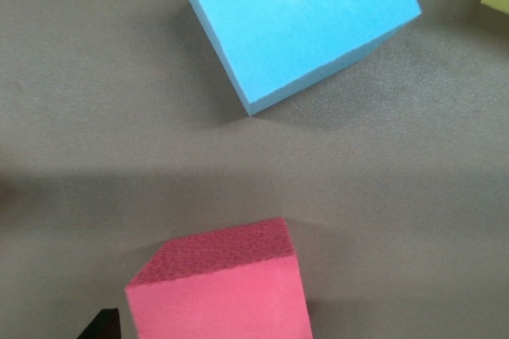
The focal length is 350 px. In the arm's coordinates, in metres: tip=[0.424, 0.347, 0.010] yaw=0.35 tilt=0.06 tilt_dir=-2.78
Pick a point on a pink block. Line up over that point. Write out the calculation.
Pink block: pixel (217, 301)
Spot straight below the gripper: (219, 315)
Error right in the picture ≈ 0.005 m
Error up in the picture ≈ 0.028 m
Picture right, in the arm's axes = (cos(yaw), sin(yaw)) = (cos(0.35), sin(0.35)) = (0.939, 0.343)
Picture up, in the arm's axes = (-sin(yaw), cos(yaw)) = (-0.343, 0.939)
Move = error right * picture right + error up * picture up = 0.005 * (0.939, 0.343) + 0.028 * (-0.343, 0.939) = (-0.005, 0.028) m
Target = tip + move = (0.424, 0.347) + (-0.005, 0.028) = (0.419, 0.375) m
Distance to move = sqrt((-0.005)^2 + 0.028^2) = 0.028 m
Lined up before moving (within 0.02 m)? 0.028 >= 0.02, so no
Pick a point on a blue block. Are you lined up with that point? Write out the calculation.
Blue block: pixel (282, 30)
Spot straight below the gripper: (219, 315)
Error right in the picture ≈ 0.027 m
Error up in the picture ≈ 0.114 m
Picture right, in the arm's axes = (cos(yaw), sin(yaw)) = (cos(0.35), sin(0.35)) = (0.939, 0.343)
Picture up, in the arm's axes = (-sin(yaw), cos(yaw)) = (-0.343, 0.939)
Move = error right * picture right + error up * picture up = 0.027 * (0.939, 0.343) + 0.114 * (-0.343, 0.939) = (-0.014, 0.116) m
Target = tip + move = (0.424, 0.347) + (-0.014, 0.116) = (0.410, 0.463) m
Distance to move = sqrt((-0.014)^2 + 0.116^2) = 0.117 m
Lined up (within 0.02 m)? 0.117 >= 0.02, so no
